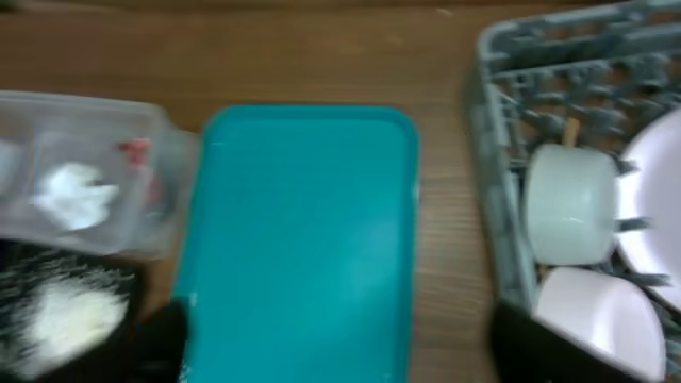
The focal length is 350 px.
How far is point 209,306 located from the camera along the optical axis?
452mm

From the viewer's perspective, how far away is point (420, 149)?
450mm

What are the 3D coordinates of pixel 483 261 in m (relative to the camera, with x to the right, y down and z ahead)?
(0.172, 0.084, 0.405)

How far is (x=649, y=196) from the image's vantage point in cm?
34.2

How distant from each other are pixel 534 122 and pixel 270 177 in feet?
1.13

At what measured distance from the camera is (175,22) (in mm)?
582

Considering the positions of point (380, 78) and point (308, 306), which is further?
point (380, 78)

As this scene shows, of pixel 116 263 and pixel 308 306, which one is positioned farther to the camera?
pixel 116 263

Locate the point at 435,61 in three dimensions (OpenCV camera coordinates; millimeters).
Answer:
(136, -178, 475)

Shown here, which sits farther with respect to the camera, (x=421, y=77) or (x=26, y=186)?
(x=26, y=186)

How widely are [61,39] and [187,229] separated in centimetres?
46.9

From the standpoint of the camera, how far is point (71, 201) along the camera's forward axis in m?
0.50

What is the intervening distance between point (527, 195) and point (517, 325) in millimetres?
240

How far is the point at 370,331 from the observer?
40.8 cm

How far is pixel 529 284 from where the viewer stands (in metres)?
0.29

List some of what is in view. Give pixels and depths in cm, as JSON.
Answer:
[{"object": "plate", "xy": [659, 192], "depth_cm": 34.2}]

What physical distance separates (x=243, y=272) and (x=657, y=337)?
1.384 ft

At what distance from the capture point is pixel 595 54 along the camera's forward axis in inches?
15.29
